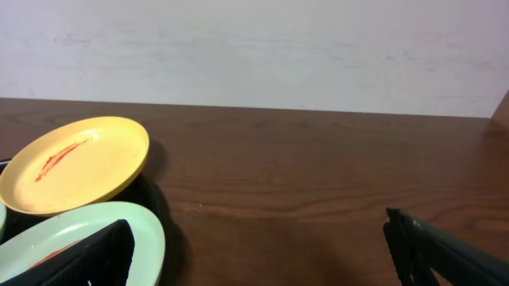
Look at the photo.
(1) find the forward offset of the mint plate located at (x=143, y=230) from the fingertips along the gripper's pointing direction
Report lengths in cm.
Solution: 12.8
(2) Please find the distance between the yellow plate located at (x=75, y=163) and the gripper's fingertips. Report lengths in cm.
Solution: 36.6
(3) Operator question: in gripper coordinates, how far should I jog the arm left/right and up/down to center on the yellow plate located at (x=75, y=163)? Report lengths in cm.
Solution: left by 25.2, down by 10.7
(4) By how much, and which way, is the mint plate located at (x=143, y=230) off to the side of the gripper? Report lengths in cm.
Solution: left by 11.2
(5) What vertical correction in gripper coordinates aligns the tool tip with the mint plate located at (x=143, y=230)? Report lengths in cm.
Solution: down by 12.0
